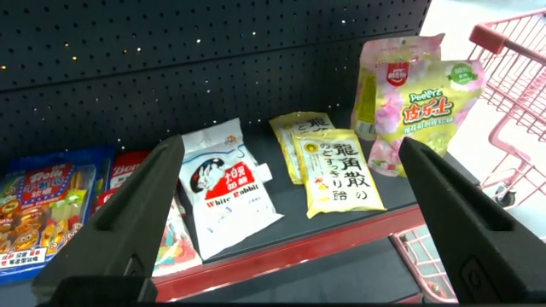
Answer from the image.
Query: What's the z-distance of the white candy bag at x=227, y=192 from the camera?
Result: The camera is 18.2 inches from the white candy bag at x=227, y=192.
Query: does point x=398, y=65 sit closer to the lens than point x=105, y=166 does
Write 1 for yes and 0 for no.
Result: 1
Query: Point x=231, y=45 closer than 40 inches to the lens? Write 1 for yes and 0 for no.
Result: 1
